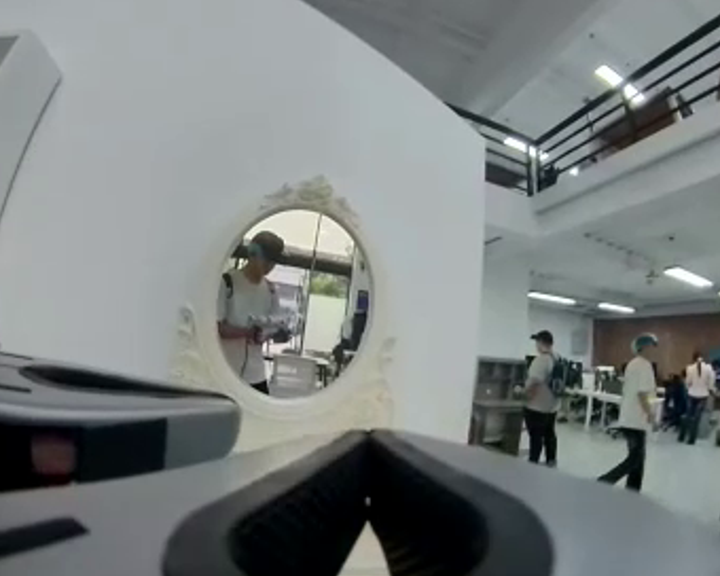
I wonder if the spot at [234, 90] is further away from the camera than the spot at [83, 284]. yes
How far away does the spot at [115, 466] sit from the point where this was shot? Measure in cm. roughly 8.0 cm
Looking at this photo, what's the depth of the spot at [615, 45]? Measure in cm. roughly 291.6 cm
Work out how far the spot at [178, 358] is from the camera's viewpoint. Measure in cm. roughly 81.7 cm
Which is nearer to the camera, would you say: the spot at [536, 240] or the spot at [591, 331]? the spot at [536, 240]
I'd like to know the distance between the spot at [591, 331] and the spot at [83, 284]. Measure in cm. roughly 693.8 cm
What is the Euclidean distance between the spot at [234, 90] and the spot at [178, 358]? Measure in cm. roughly 87.0 cm
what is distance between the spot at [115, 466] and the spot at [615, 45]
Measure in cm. roughly 560.4 cm
